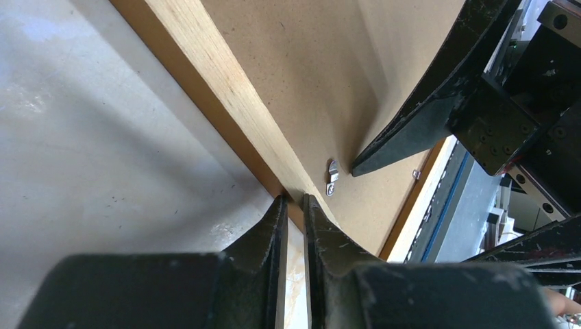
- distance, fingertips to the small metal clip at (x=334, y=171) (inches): 1.8
